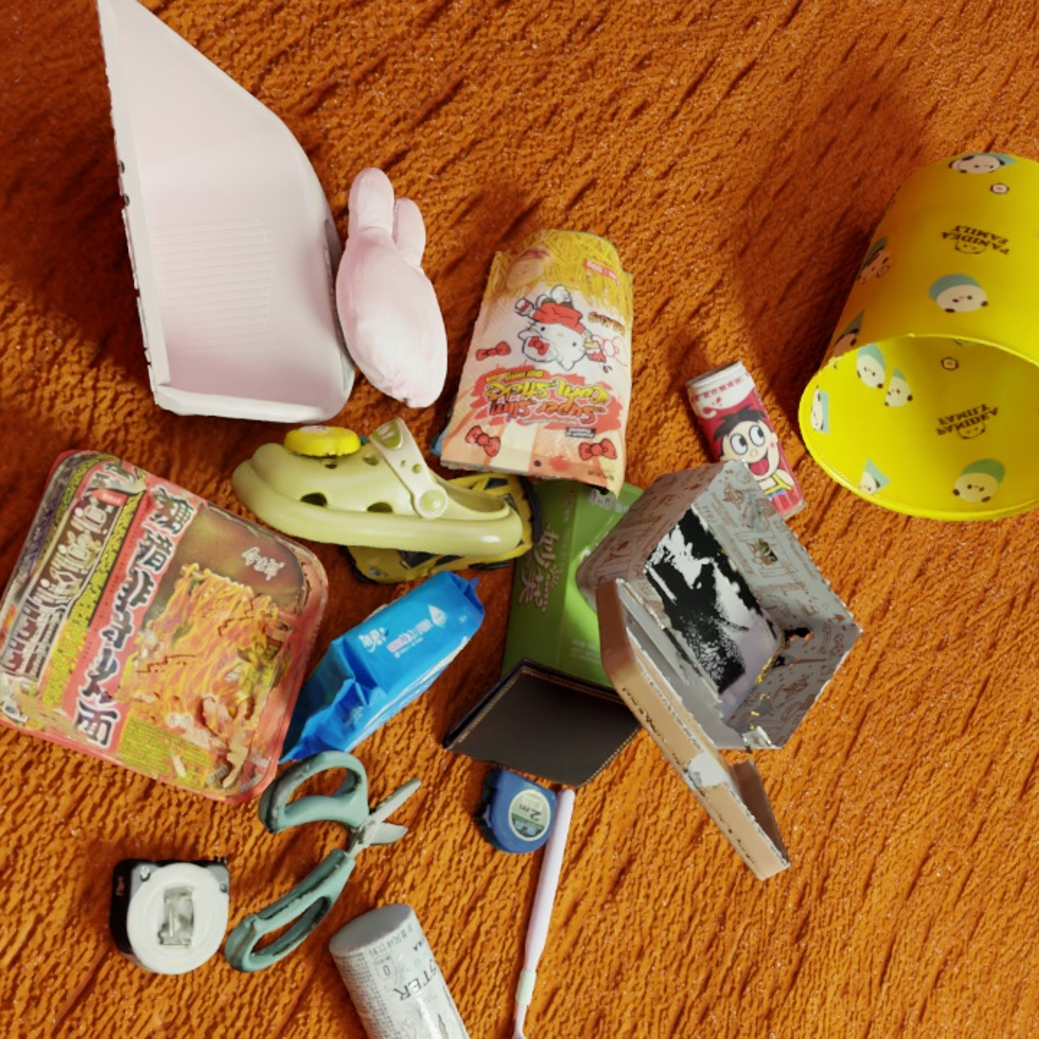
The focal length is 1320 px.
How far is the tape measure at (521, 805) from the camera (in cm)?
92.6
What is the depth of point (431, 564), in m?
0.90
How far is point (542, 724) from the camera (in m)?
0.91
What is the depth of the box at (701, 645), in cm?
88.3
